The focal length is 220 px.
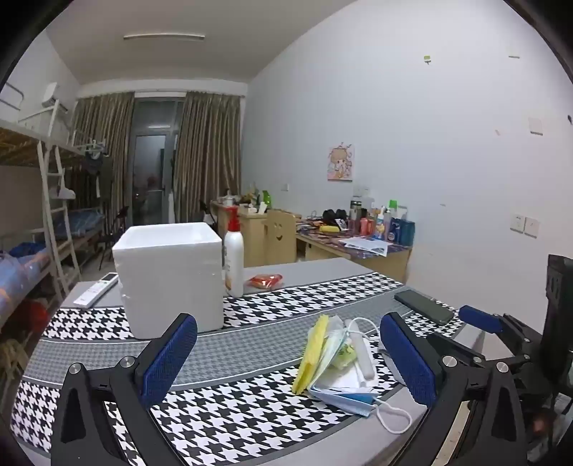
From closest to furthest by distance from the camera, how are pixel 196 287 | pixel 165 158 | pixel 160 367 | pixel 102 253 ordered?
pixel 160 367 → pixel 196 287 → pixel 102 253 → pixel 165 158

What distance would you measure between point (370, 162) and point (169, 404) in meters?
1.652

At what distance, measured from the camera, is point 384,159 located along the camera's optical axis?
51.96 inches

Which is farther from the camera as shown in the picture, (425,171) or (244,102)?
(244,102)

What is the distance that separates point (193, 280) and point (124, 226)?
3587 millimetres

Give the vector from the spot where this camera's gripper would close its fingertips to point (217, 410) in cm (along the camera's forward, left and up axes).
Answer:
(6.6, 8.2, -15.3)

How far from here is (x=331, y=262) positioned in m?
0.784

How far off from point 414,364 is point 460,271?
1244mm

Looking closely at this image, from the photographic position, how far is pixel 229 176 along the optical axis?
146.01 inches

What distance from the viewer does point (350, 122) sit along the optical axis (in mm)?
1521

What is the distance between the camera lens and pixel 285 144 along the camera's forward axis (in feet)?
7.893

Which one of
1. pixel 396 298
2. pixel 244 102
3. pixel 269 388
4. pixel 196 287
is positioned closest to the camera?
pixel 269 388

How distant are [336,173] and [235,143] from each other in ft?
8.704

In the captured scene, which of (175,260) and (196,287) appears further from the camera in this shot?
(196,287)

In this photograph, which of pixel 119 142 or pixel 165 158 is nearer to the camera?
pixel 119 142

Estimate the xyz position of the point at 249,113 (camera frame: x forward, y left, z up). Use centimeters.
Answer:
(332.9, 69.1, 241.4)

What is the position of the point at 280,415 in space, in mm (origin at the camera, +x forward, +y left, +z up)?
(203, 9, -192)

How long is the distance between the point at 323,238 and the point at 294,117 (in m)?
1.761

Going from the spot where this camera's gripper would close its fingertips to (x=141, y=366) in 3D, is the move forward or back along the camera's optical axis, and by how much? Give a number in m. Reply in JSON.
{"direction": "back", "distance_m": 0.071}

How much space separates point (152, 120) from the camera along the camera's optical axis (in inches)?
112.53

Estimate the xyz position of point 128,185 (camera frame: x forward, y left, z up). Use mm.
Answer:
(2931, 2741, 1103)

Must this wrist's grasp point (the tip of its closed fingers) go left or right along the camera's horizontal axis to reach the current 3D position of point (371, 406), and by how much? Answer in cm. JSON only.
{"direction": "right", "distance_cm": 9.5}

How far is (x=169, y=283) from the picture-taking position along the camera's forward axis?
293 mm

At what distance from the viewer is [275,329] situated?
37.9cm

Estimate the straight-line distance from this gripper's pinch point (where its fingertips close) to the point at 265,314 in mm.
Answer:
311

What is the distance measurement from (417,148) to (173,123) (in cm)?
381.8

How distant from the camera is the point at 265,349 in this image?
0.321m
